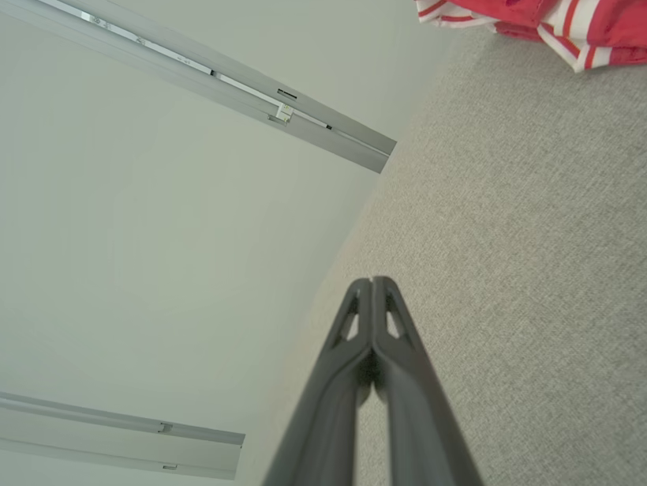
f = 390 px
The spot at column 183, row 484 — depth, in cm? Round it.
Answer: 105 centimeters.
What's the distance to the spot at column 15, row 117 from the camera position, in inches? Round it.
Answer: 25 inches.
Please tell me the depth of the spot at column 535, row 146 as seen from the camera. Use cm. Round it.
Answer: 21 centimeters.
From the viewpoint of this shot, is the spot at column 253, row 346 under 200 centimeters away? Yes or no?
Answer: Yes.
